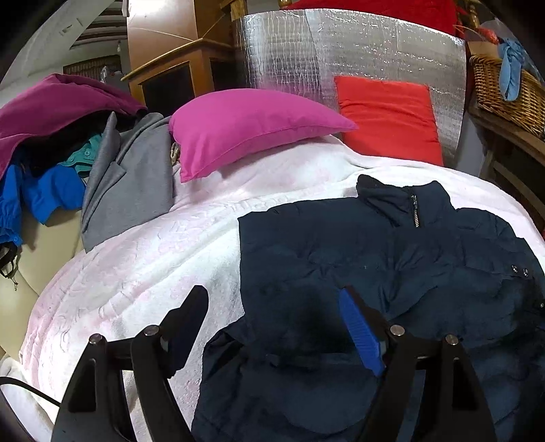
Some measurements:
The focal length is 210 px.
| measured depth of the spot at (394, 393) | 4 centimetres |
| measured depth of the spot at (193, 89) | 62 centimetres |
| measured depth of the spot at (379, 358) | 6 centimetres |
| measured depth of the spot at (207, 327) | 20 centimetres |
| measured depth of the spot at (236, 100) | 37 centimetres |
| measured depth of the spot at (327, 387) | 14 centimetres |
